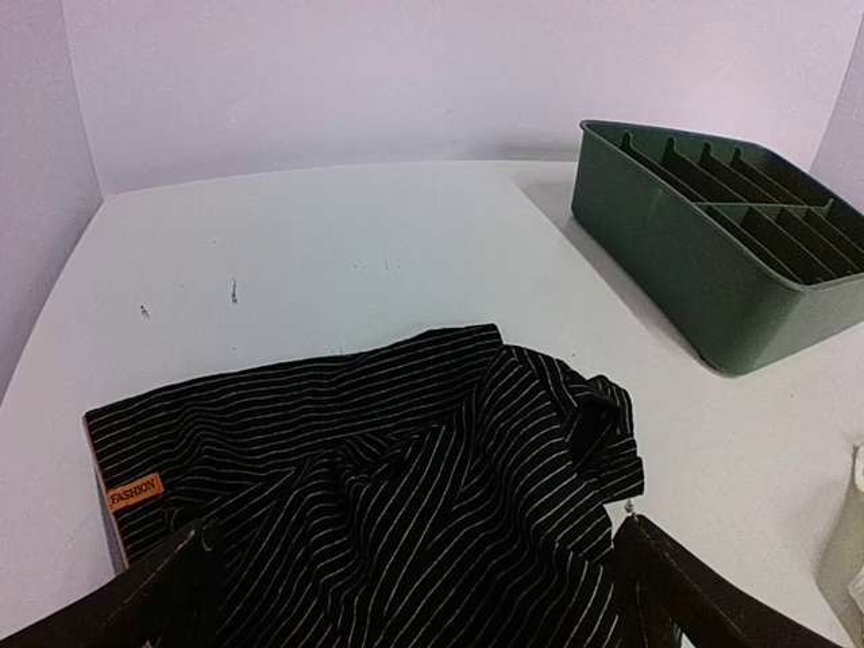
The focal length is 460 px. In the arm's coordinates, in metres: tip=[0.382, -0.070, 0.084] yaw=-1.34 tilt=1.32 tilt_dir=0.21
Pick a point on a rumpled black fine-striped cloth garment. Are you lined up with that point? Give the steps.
Rumpled black fine-striped cloth garment: at (380, 501)
Where the gripper would land, going straight down: (405, 611)
Offset right in the picture ≈ -0.011 m
Offset up in the picture ≈ 0.042 m
Picture right, in the arm's axes = (cos(yaw), sin(yaw)) = (cos(-1.34), sin(-1.34)) = (0.229, -0.973)
Picture up, in the arm's axes = (-sin(yaw), cos(yaw)) = (0.973, 0.229)
Move = offset right × picture right + offset up × picture up = -0.011 × (0.229, -0.973) + 0.042 × (0.973, 0.229) = (0.038, 0.020) m
Target = tip + move = (0.382, -0.070) + (0.038, 0.020) = (0.420, -0.050) m
Length of the move = √(0.038² + 0.020²) = 0.043 m
Lined up (within 0.02 m)? 0.043 ≥ 0.02, so no
